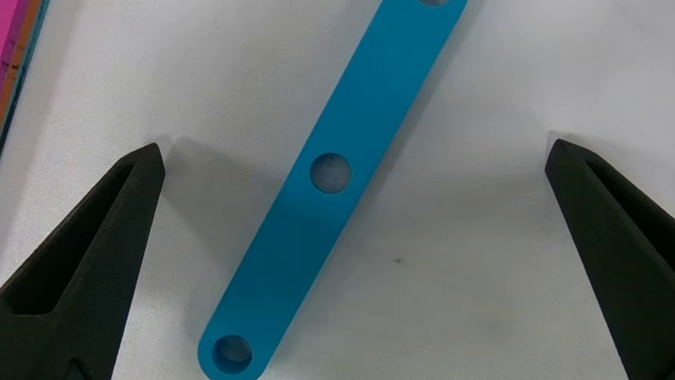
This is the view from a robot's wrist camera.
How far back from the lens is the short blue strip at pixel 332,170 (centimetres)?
12.6 cm
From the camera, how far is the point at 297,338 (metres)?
0.133 m
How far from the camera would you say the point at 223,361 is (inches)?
5.0 in
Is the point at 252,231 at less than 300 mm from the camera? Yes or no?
yes
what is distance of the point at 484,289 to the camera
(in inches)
5.3 in
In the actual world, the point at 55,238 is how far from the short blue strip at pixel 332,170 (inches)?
2.5 in
